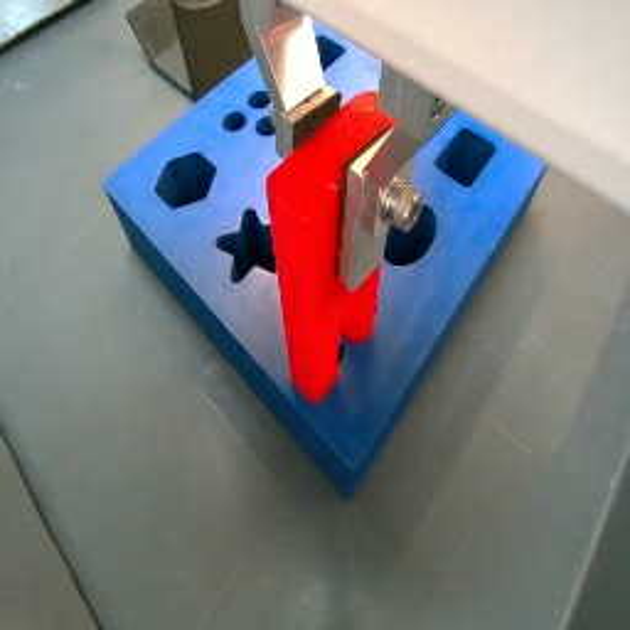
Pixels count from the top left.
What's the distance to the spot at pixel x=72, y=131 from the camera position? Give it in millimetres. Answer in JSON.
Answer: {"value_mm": 375}
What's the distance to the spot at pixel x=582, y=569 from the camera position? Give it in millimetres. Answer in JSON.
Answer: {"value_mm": 207}
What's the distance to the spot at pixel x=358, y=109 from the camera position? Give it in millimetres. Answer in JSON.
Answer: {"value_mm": 135}
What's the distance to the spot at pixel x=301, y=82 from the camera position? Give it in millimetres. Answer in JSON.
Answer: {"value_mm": 126}
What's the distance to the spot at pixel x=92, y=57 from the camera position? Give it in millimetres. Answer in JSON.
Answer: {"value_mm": 428}
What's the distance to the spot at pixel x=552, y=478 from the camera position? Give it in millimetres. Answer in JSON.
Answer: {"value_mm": 226}
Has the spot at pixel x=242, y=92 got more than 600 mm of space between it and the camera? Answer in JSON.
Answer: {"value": false}
